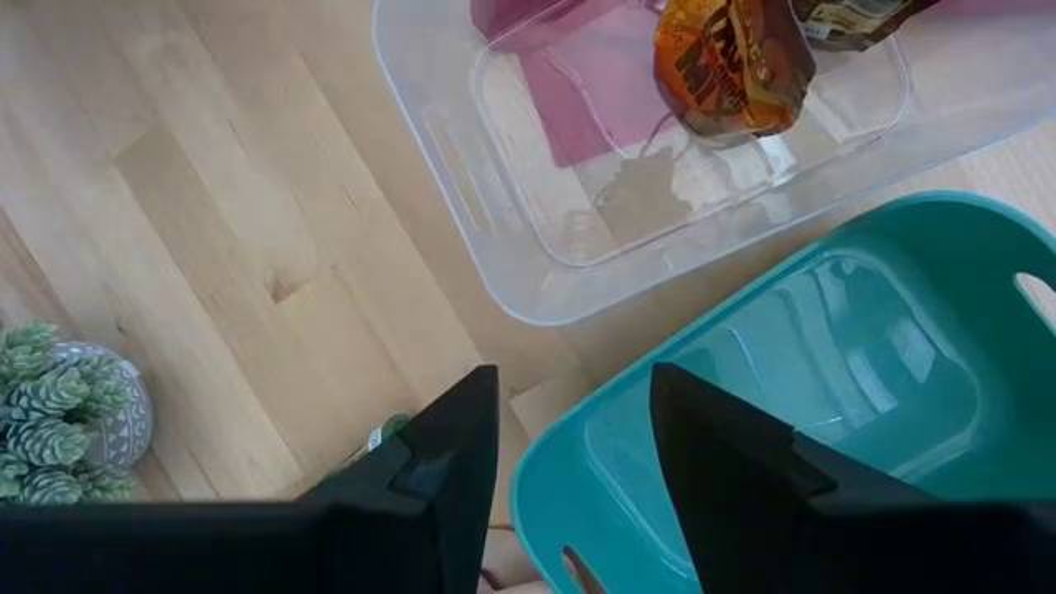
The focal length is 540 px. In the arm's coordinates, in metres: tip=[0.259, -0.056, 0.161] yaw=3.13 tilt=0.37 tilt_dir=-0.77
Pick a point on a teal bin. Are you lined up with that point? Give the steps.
Teal bin: at (825, 396)
Spot straight below the gripper: (636, 298)
Offset right in the picture ≈ 0.090 m
Offset up in the picture ≈ -0.044 m
Picture right, in the arm's axes = (cos(yaw), sin(yaw)) = (cos(3.13), sin(3.13)) = (-1.000, 0.012)
Picture up, in the arm's axes = (-sin(yaw), cos(yaw)) = (-0.012, -1.000)
Move = offset right · picture right + offset up · picture up = 0.090 · (-1.000, 0.012) + (-0.044) · (-0.012, -1.000) = (-0.089, 0.045) m
Goal = tip + move = (0.259, -0.056) + (-0.089, 0.045) = (0.170, -0.011) m
Distance to move = √((-0.089)² + 0.045²) = 0.100 m
Lined up (within 0.02 m)? 0.100 ≥ 0.02, so no
